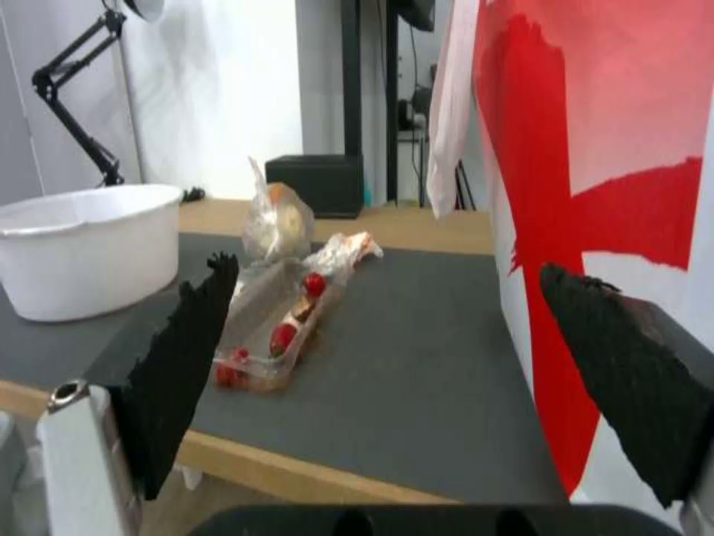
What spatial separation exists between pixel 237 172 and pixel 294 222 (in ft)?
1.762

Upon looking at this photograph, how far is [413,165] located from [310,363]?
1.761 meters

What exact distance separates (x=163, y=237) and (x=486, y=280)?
44.2cm

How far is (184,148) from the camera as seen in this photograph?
3.432 feet

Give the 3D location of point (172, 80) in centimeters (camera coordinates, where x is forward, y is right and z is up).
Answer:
(100.3, -51.3, 38.3)

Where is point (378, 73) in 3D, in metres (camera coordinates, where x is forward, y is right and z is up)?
(1.392, 0.080, 0.552)

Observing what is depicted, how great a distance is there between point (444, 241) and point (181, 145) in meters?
0.806

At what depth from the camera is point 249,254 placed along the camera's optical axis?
0.574 metres

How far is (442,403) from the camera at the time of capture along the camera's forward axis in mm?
312

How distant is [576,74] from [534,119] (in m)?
0.027

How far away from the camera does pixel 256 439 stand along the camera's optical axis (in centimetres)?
28.6

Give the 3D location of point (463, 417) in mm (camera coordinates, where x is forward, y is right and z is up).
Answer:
(298, 87, -94)

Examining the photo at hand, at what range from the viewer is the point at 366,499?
247mm

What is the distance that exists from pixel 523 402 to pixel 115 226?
17.74 inches

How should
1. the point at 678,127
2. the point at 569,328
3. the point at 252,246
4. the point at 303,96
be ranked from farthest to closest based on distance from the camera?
the point at 303,96
the point at 252,246
the point at 678,127
the point at 569,328

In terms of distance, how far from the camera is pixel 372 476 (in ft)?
0.834

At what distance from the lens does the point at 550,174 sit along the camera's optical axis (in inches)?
7.26

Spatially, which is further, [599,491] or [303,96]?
[303,96]

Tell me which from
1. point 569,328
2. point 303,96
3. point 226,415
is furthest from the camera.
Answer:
point 303,96

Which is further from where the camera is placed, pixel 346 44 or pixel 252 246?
pixel 346 44

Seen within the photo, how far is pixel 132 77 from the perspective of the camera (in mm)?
1043

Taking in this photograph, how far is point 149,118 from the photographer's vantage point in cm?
105.9

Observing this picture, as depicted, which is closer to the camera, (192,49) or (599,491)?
(599,491)
